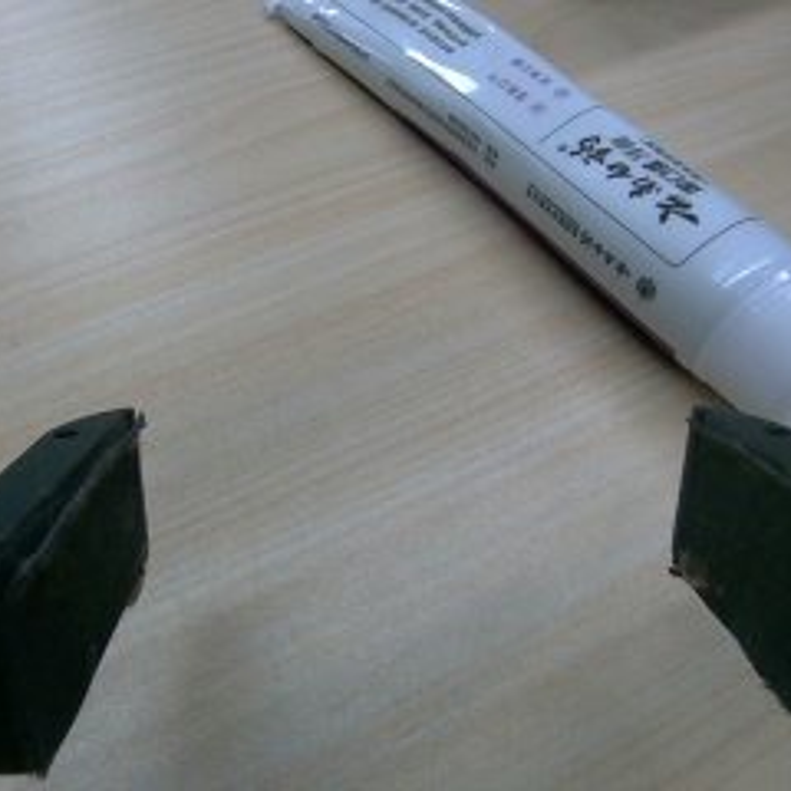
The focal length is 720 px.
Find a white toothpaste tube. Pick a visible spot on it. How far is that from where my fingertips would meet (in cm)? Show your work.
Where the fingertips would meet: pixel (417, 443), depth ≈ 11.4 cm
White toothpaste tube: pixel (578, 182), depth ≈ 15.1 cm
Ahead = object depth - fingertip depth = 15.1 - 11.4 = 3.7 cm
Right of the fingertips ≈ 3.7 cm
Down from the fingertips ≈ -5.3 cm
Total distance = sqrt(ahead^2 + right^2 + down^2) = sqrt(3.7^2 + 3.7^2 + (-5.3)^2) = 7.4 cm
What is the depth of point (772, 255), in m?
0.13
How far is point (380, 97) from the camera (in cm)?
20.1
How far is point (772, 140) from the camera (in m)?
0.20
